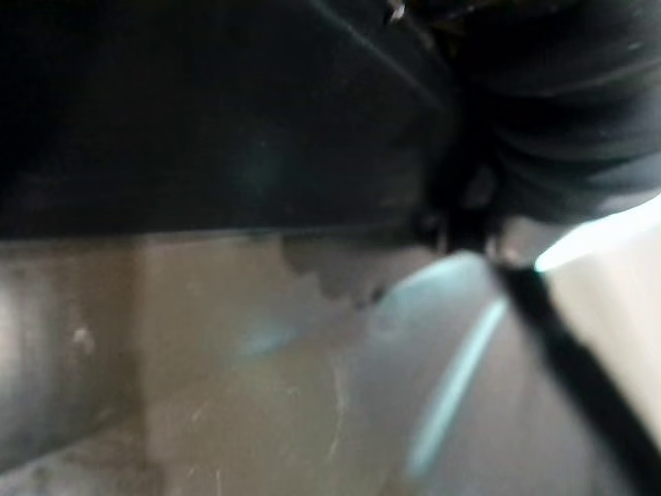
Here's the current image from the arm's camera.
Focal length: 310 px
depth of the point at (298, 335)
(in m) 0.060 m
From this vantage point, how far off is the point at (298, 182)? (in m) 0.055 m
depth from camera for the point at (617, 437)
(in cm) 14.0 cm
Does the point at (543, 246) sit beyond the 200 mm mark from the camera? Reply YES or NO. NO
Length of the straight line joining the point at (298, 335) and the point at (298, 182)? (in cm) 2.9 cm
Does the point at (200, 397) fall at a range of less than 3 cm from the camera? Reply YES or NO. NO
